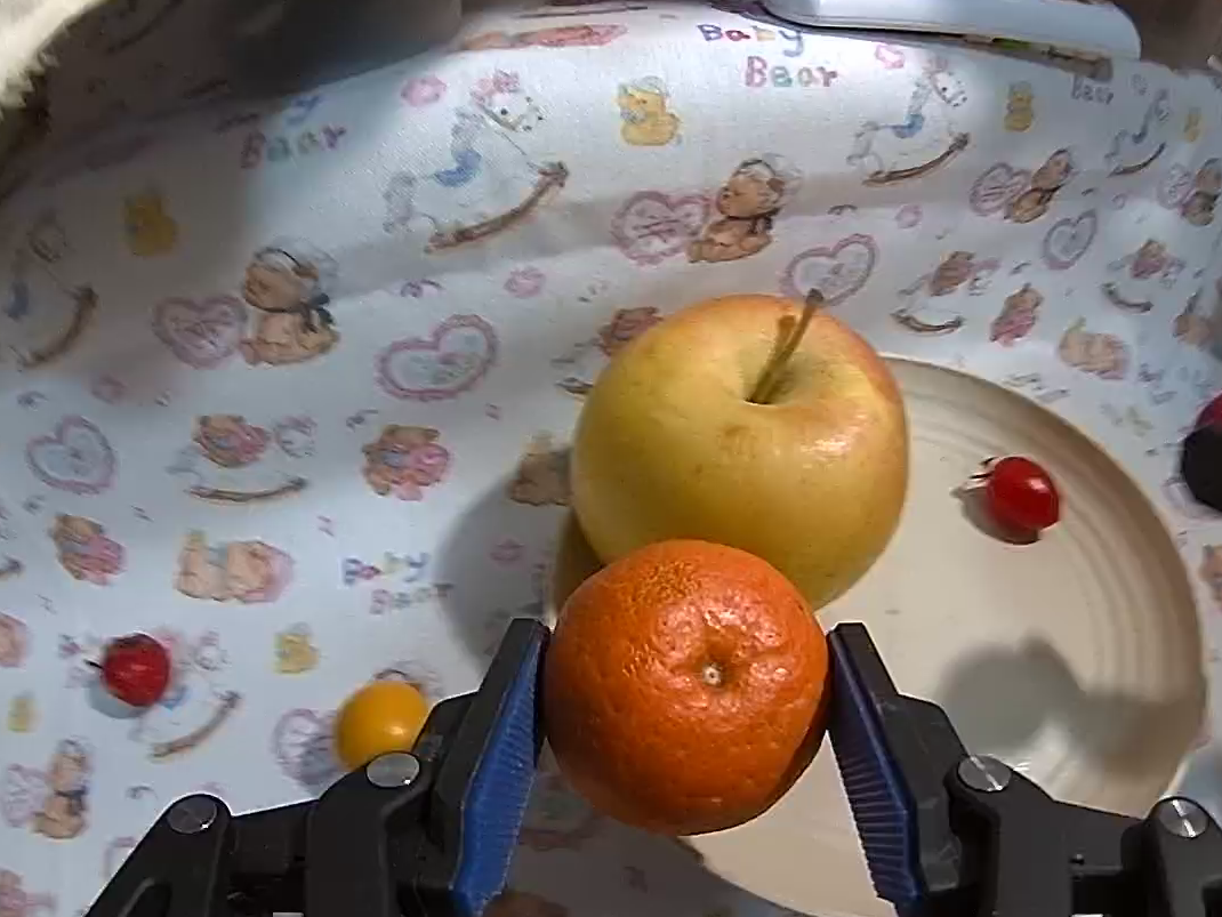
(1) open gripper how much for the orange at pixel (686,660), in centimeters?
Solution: Approximately 4.4 centimeters.
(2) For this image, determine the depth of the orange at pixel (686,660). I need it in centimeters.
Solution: Depth: 10.0 centimeters.
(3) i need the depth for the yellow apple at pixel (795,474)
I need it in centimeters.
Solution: 15.0 centimeters from the camera.
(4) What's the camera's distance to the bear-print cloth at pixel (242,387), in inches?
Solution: Roughly 6.8 inches from the viewpoint.
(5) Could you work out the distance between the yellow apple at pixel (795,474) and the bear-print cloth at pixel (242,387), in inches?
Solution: They're about 6.1 inches apart.
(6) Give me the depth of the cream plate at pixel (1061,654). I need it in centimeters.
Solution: It's roughly 18.5 centimeters from the lens.
